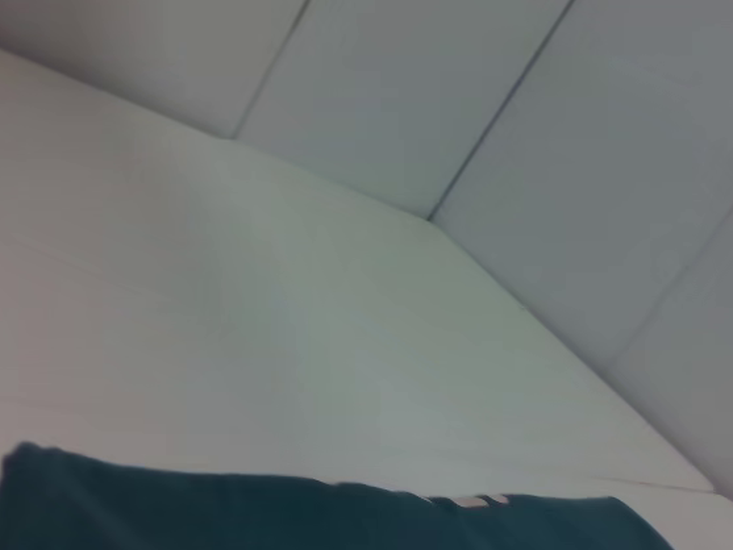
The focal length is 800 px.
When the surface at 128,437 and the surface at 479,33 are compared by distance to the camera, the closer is the surface at 128,437.
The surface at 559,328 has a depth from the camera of 43.3 in.
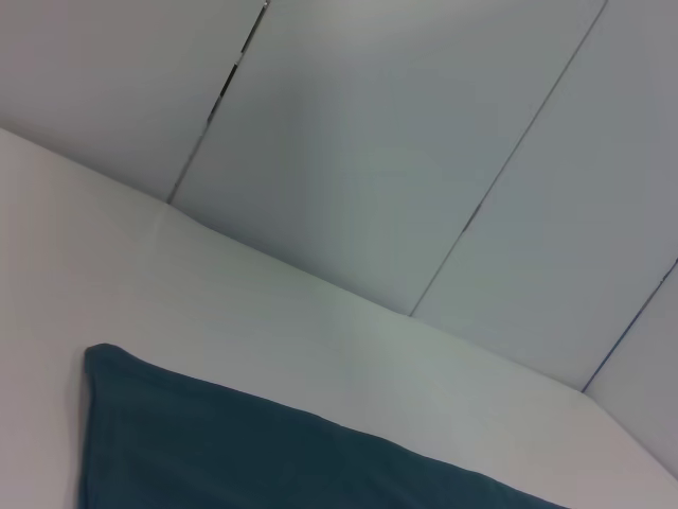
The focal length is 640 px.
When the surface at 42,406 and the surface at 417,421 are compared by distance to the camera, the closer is the surface at 42,406.
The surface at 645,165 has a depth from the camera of 39.4 in.
